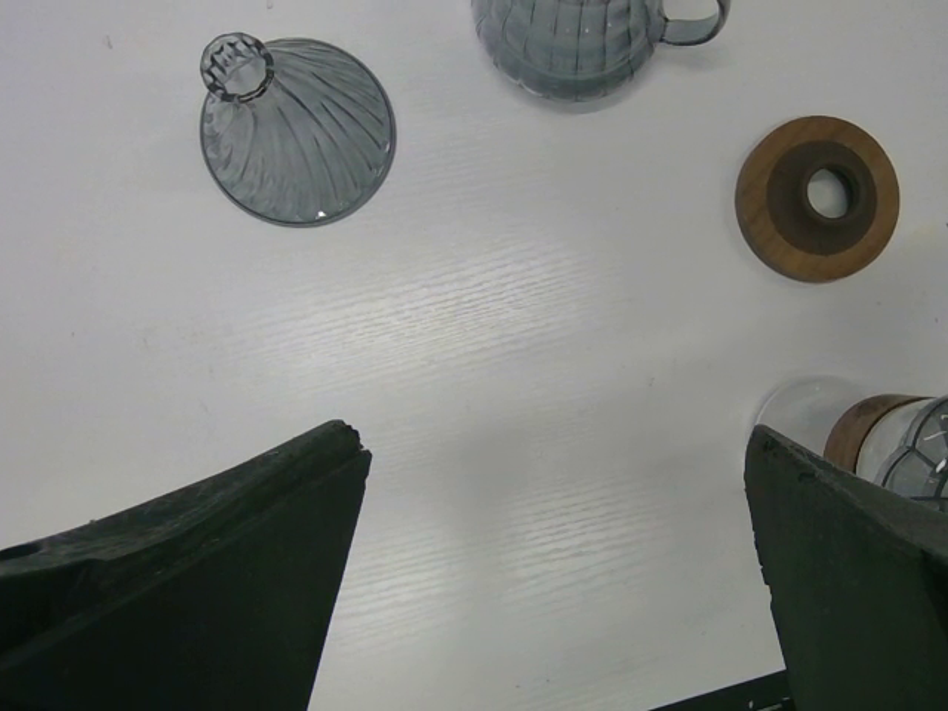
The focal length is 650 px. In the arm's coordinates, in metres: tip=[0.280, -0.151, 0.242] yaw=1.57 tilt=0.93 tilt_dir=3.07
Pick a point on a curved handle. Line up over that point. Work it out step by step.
Curved handle: pixel (686, 33)
Spot straight below the gripper: (531, 404)
Gap right in the image ≈ 0.088 m
Gap up in the image ≈ 0.217 m
Image right, in the arm's axes = (cos(yaw), sin(yaw)) = (cos(1.57), sin(1.57)) = (0.001, 1.000)
Image up, in the arm's axes = (-sin(yaw), cos(yaw)) = (-1.000, 0.001)
Move = gap right · image right + gap up · image up = 0.088 · (0.001, 1.000) + 0.217 · (-1.000, 0.001) = (-0.217, 0.088) m
Goal = tip + move = (0.280, -0.151) + (-0.217, 0.088) = (0.063, -0.063) m
Distance to move = √((-0.217)² + 0.088²) = 0.234 m
Lined up to begin with (within 0.02 m)? 0.234 ≥ 0.02, so no
